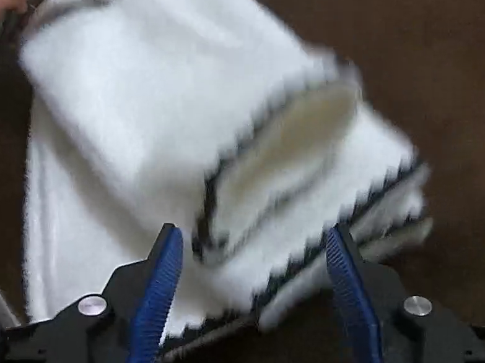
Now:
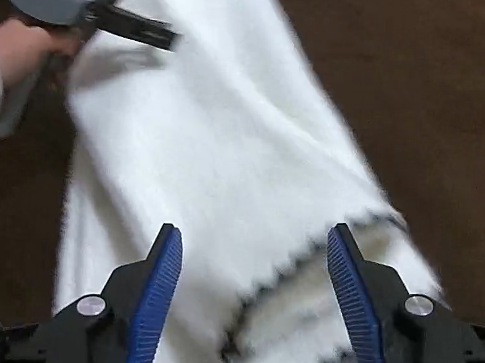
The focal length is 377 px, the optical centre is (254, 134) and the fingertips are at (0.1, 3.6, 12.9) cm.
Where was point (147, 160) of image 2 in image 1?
[105, 94]
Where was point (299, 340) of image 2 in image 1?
[279, 228]
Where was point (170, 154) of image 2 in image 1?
[125, 84]
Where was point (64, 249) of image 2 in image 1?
[30, 204]
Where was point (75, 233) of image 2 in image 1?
[38, 185]
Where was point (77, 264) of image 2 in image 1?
[42, 215]
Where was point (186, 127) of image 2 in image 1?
[139, 59]
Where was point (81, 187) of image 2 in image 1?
[41, 139]
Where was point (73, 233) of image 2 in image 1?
[36, 186]
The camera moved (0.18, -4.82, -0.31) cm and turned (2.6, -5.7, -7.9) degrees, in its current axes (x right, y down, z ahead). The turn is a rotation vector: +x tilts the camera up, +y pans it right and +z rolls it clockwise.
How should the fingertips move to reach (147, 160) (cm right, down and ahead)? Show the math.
Same point in image 1: (105, 94)
Lens distortion: too large to triangulate
Depth by eye ≈ 25.6 cm
Right of the camera ≈ -7.5 cm
Down from the camera ≈ 1.8 cm
From the fingertips = (right, down, depth) - fingertips = (-7.5, 1.8, 25.6) - (0.1, 3.6, 12.9) = (-7.6, -1.8, 12.7) cm
If I closed now, would that point be between the fingertips? no
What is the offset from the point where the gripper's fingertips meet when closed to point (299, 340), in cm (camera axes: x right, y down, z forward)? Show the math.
Same point in image 1: (279, 228)
Lens distortion: too large to triangulate
Depth by eye ≈ 18.4 cm
Right of the camera ≈ 2.4 cm
Down from the camera ≈ 11.3 cm
From the fingertips = (right, down, depth) - fingertips = (2.4, 11.3, 18.4) - (0.1, 3.6, 12.9) = (2.3, 7.7, 5.5) cm
If I closed now, would that point be between the fingertips? no
